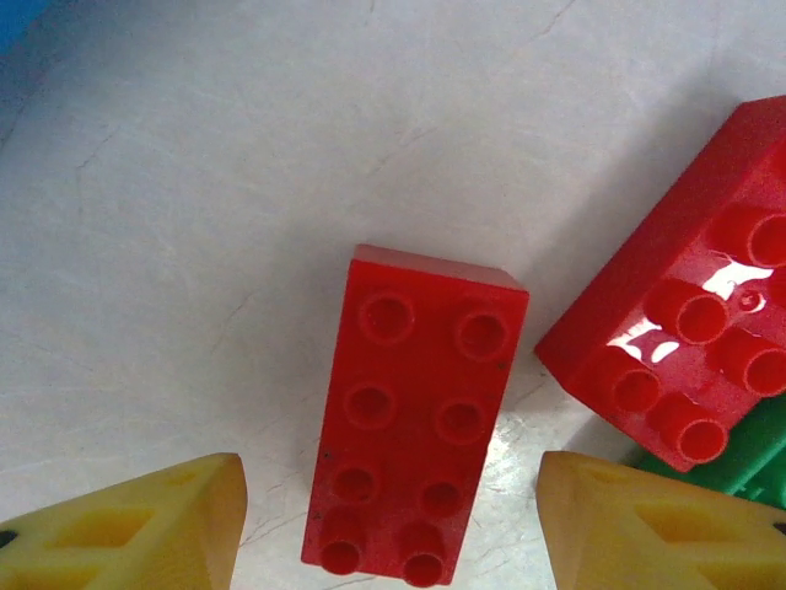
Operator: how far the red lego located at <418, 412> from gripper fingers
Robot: That's about 1.5 cm.
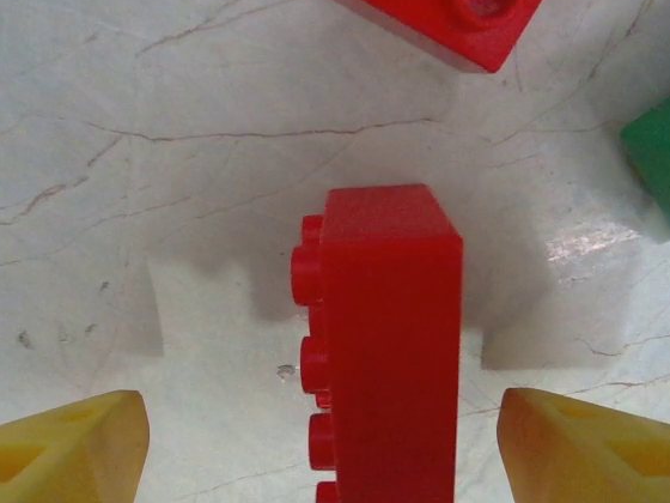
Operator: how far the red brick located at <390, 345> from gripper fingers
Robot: That's about 3.6 cm.
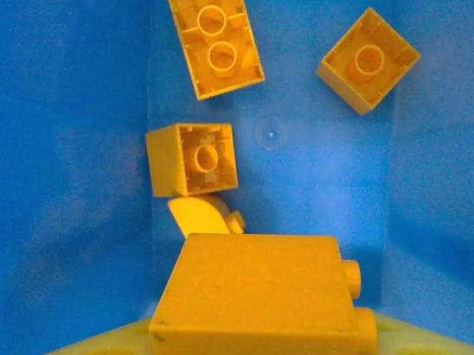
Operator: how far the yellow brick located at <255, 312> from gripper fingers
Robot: That's about 2.8 cm.
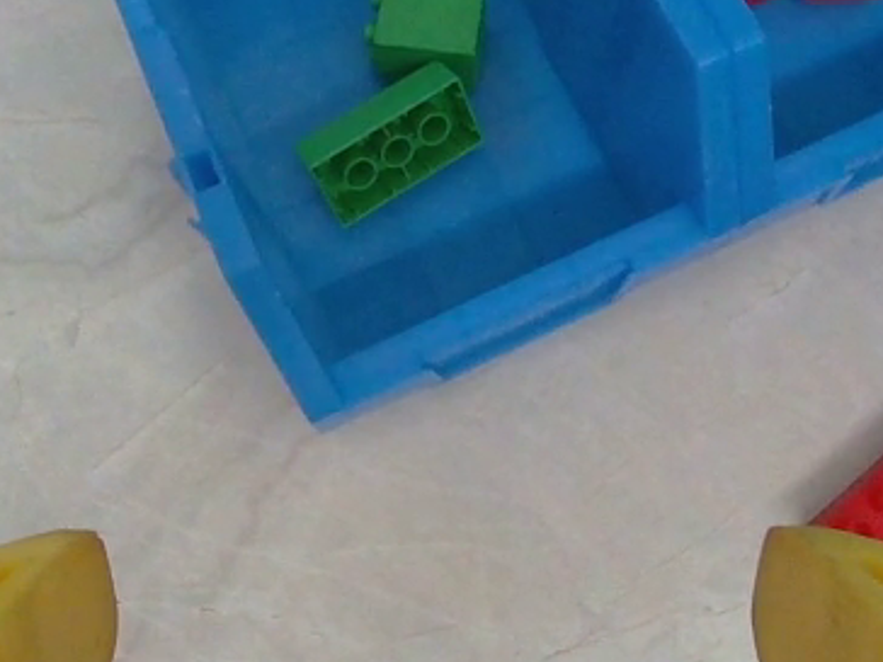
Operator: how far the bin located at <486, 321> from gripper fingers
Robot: That's about 20.9 cm.
